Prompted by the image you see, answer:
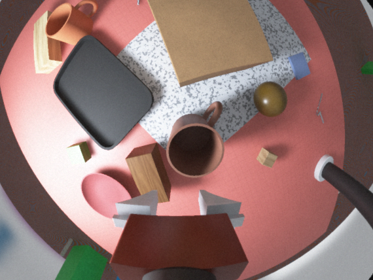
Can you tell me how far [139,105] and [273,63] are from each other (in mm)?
288

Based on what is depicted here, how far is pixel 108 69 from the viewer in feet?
0.758

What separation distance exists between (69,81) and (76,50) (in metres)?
0.072

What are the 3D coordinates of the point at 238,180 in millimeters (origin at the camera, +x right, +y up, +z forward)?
(122, -93, 316)

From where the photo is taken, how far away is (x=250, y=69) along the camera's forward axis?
0.798ft

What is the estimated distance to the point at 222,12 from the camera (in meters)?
0.130

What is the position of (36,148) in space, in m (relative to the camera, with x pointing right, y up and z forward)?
(-0.461, -0.024, 0.277)

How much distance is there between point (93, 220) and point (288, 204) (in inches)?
25.39

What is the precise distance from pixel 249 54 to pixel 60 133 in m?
0.422

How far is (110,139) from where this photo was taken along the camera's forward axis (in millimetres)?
274

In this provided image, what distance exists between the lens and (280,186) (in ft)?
1.085

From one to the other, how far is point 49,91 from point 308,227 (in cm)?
109.8

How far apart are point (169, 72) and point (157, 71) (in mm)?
23

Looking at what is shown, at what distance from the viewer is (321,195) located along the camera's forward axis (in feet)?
1.201

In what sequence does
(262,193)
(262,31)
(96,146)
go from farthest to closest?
(262,193) > (96,146) > (262,31)

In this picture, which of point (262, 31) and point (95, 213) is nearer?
point (262, 31)

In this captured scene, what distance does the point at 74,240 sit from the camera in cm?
142.4

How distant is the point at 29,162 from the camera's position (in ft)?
0.956

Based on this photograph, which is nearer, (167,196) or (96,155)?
(167,196)

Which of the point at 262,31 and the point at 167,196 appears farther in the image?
the point at 167,196

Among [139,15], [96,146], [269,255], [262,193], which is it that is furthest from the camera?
[269,255]

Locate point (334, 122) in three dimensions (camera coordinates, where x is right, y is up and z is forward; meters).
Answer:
(0.455, 0.054, 0.280)

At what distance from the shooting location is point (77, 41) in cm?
19.4
